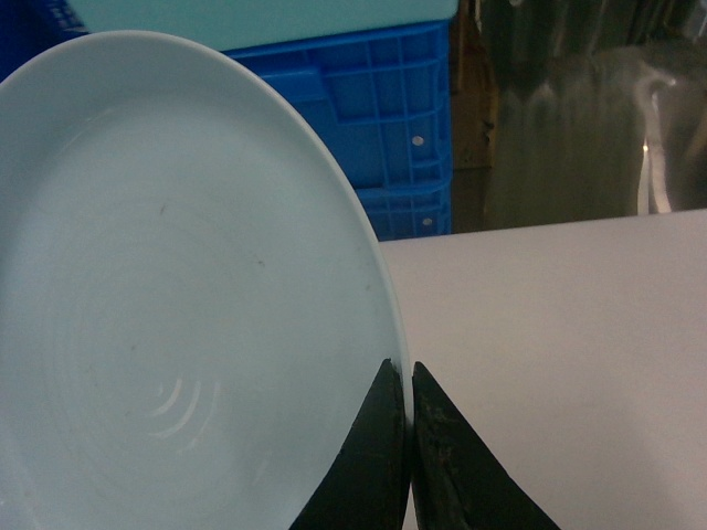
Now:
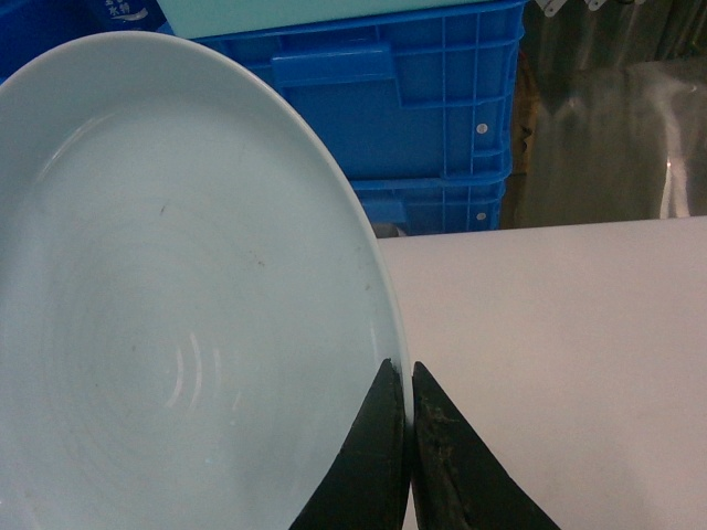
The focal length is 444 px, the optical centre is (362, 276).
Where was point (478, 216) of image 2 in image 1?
[425, 222]
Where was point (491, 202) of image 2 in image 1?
[435, 208]
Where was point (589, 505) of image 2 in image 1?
hidden
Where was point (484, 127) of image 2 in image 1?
[419, 139]
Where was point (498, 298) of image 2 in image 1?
[436, 305]
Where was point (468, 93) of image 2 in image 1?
[400, 109]
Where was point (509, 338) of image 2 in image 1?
[443, 344]
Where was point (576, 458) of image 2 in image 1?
hidden
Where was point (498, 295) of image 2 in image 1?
[436, 301]
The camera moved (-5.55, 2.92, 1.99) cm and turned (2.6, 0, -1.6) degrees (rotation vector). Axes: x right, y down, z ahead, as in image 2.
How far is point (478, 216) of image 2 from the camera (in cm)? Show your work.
In image 1: (425, 222)
Lens distortion: small
With the camera's turn undone = (425, 222) rotated by (-2.6, 0, 1.6) degrees = (426, 244)
Parallax in x = 426 - 478 = -52 px
Pixels from centre = 426 - 362 = 64 px
Depth = (focal length · move right - pixels from centre · move ahead) / parallax = (444 · (-5.55) - 64 · 1.99) / (-52) = (-2464.2 - 127.36) / (-52) = -2591.56 / (-52) = 49.8 cm
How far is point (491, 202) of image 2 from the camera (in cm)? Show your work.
In image 1: (435, 208)
Lens distortion: small
With the camera's turn undone = (435, 208) rotated by (-2.6, 0, 1.6) degrees = (436, 231)
Parallax in x = 436 - 491 = -55 px
Pixels from centre = 436 - 362 = 74 px
Depth = (focal length · move right - pixels from centre · move ahead) / parallax = (444 · (-5.55) - 74 · 1.99) / (-55) = (-2464.2 - 147.26) / (-55) = -2611.46 / (-55) = 47.5 cm
